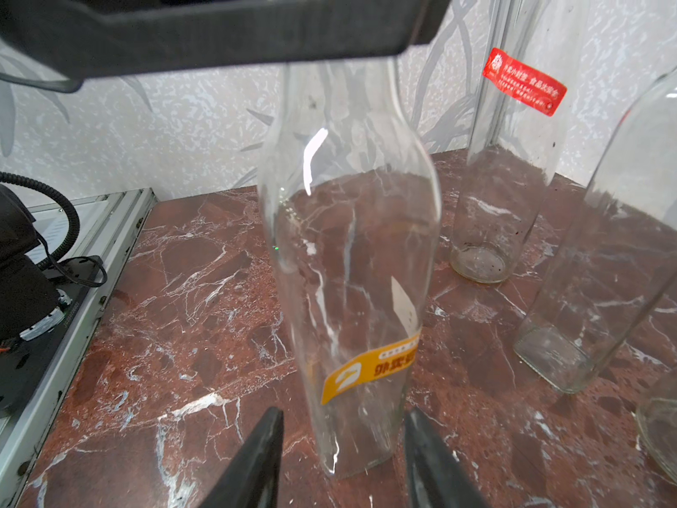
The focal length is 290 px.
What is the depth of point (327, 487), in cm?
18.7
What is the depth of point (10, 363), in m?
0.26
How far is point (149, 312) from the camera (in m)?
0.31
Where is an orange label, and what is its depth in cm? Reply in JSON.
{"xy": [518, 80], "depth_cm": 21.7}
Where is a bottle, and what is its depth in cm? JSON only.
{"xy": [673, 175], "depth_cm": 13.5}
